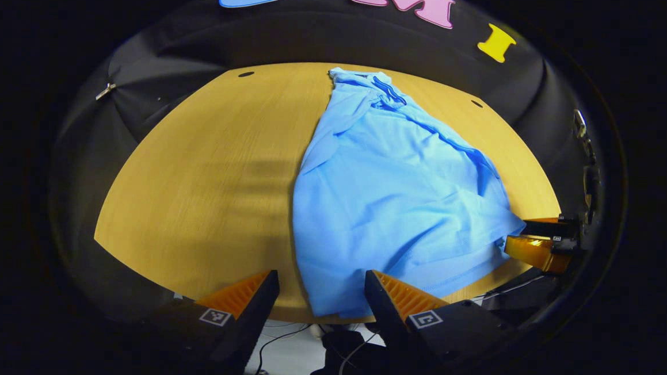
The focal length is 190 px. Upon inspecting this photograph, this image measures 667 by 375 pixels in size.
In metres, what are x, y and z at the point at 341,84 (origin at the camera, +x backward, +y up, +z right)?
(-0.327, 0.244, 0.020)

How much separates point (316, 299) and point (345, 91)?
0.36 meters

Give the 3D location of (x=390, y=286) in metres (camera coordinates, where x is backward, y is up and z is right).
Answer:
(-0.104, -0.075, 0.040)

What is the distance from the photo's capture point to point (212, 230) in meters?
0.14

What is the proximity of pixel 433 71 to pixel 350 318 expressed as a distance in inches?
32.28

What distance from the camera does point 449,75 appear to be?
1.593 feet

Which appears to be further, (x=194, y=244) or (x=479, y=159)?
(x=479, y=159)

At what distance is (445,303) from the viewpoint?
0.226 feet

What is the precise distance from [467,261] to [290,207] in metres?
0.19

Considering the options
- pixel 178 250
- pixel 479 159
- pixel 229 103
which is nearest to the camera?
pixel 178 250

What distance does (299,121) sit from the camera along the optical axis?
0.863 ft

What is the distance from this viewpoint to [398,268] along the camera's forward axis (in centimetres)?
13.5

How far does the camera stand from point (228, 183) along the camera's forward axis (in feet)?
0.60

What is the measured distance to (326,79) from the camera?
40.2 centimetres

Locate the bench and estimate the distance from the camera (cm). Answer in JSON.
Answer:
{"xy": [198, 172], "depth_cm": 18.7}

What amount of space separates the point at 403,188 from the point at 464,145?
0.17 metres

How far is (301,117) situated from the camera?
270 millimetres

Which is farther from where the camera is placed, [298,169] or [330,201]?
[298,169]
